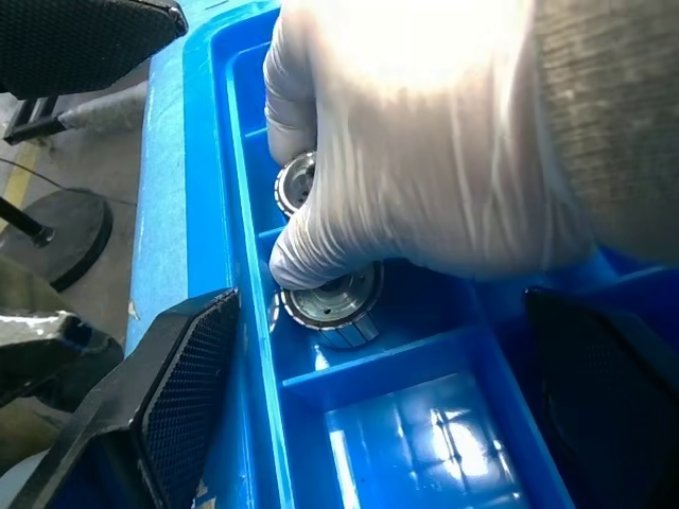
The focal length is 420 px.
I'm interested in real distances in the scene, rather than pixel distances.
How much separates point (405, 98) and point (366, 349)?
3.75 inches

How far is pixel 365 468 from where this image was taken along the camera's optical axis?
127 millimetres

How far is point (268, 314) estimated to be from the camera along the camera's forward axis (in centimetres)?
11.7

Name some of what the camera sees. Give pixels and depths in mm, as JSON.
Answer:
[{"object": "roller", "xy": [331, 301], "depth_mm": 127}]

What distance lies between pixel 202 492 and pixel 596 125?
0.313 feet

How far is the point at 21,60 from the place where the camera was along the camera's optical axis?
0.09 m

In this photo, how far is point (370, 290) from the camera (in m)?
0.13

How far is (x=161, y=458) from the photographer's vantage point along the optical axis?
2.47 inches

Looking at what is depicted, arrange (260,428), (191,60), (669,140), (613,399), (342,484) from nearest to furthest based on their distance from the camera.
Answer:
(669,140) → (613,399) → (260,428) → (342,484) → (191,60)

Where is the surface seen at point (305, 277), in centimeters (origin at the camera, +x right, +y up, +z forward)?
(-0.7, -0.6, 10.8)

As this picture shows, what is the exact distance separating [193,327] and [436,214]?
4.7cm

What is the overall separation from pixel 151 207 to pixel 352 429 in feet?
0.47

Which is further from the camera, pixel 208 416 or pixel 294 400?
pixel 294 400

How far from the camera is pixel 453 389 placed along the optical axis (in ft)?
0.43

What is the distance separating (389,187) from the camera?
70mm

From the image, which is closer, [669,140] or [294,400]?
[669,140]

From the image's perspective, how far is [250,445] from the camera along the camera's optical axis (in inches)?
3.48

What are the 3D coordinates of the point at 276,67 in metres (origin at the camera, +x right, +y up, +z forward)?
(-0.015, 0.049, 0.110)
